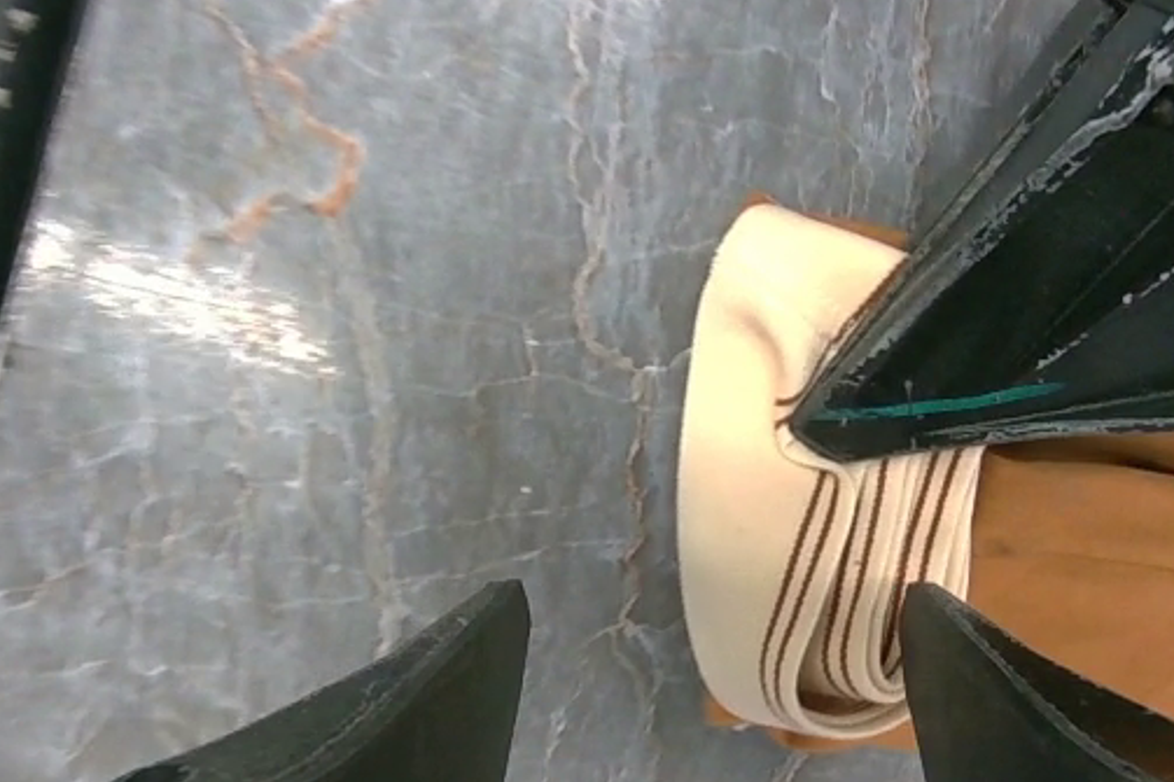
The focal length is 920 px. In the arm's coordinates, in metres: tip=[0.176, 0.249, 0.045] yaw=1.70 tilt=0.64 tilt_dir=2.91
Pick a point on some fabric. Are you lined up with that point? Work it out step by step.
Fabric: at (804, 547)
Where the gripper would land, going straight down: (680, 558)
Error right in the image ≈ 0.020 m
Error up in the image ≈ 0.004 m
Image right, in the arm's axes = (cos(yaw), sin(yaw)) = (cos(1.70), sin(1.70)) = (-0.129, 0.992)
Image up, in the arm's axes = (-sin(yaw), cos(yaw)) = (-0.992, -0.129)
Move = error right × image right + error up × image up = 0.020 × (-0.129, 0.992) + 0.004 × (-0.992, -0.129) = (-0.007, 0.019) m
Goal = tip + move = (0.176, 0.249) + (-0.007, 0.019) = (0.169, 0.268) m
Distance to move = √((-0.007)² + 0.019²) = 0.02025 m
Lined up (within 0.02 m)? 0.02025 ≥ 0.02, so no
